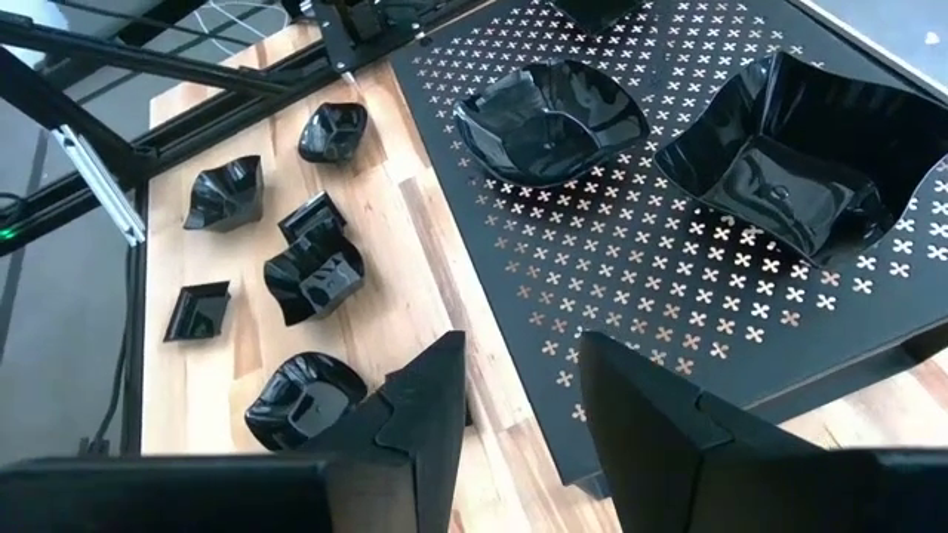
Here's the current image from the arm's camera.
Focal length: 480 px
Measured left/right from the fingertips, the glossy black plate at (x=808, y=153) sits 14.3 cm right.
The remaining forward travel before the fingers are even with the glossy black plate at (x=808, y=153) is 13.5 cm.
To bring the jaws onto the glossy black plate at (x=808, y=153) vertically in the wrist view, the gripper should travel 2.7 cm up.
